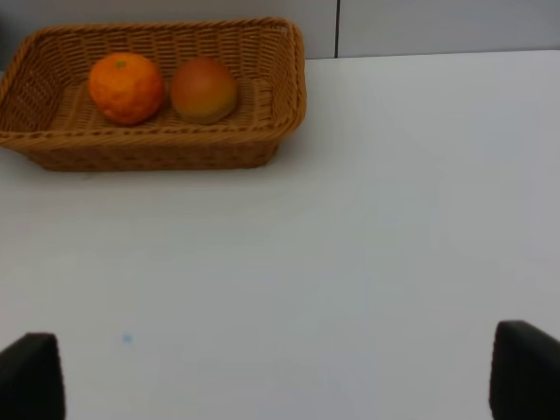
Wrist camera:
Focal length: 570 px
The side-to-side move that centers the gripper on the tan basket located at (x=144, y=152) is 10.6 cm left.
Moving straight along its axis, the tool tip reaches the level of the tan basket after 41.2 cm.
